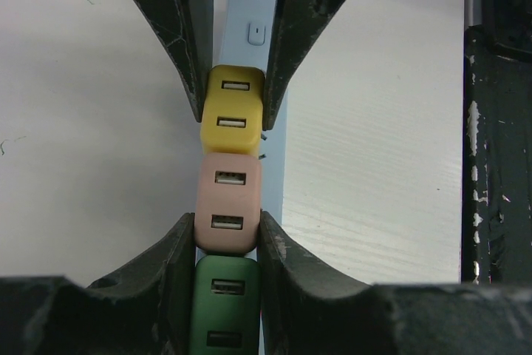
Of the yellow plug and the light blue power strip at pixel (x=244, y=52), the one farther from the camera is the light blue power strip.
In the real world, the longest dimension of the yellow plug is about 4 centimetres.
